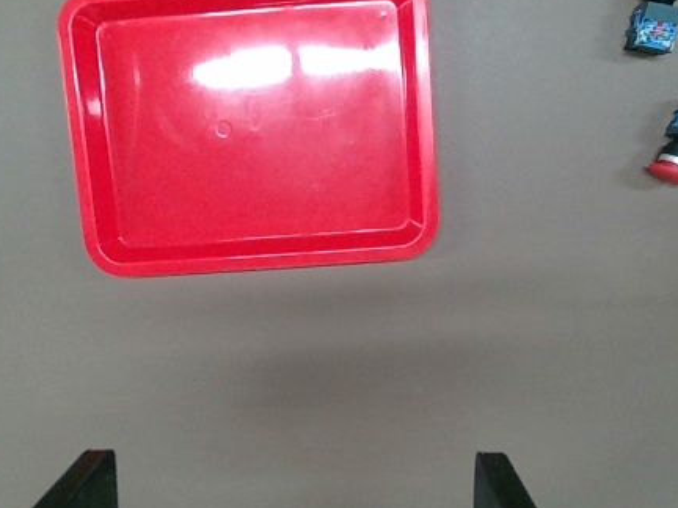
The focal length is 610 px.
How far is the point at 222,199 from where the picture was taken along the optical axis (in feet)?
1.954

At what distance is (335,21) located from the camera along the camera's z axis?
559mm

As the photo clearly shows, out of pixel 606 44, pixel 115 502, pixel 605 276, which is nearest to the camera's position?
pixel 115 502

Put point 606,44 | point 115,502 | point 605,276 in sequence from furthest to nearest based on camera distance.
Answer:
point 605,276, point 606,44, point 115,502

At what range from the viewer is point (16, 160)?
0.592 meters

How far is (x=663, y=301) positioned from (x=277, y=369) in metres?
0.395

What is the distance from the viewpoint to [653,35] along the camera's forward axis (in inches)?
21.52

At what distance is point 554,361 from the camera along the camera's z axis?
622mm

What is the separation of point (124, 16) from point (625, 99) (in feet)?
1.573

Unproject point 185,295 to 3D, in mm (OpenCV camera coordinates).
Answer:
(-155, 42, 617)

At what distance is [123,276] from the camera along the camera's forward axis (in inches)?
23.12

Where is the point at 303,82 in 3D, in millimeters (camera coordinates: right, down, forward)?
(-33, -163, 570)

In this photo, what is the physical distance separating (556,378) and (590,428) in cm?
6.8

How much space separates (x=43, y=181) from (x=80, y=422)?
10.13 inches

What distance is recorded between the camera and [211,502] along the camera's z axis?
662 millimetres

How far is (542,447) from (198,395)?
363 millimetres

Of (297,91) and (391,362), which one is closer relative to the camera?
(297,91)

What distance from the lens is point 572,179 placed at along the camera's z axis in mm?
587

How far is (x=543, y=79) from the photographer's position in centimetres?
57.0

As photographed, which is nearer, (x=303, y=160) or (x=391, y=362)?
(x=303, y=160)

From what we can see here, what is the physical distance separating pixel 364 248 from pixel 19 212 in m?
0.347

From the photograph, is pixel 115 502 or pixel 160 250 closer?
pixel 115 502

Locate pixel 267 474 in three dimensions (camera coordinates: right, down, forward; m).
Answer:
(-0.076, 0.235, 0.654)
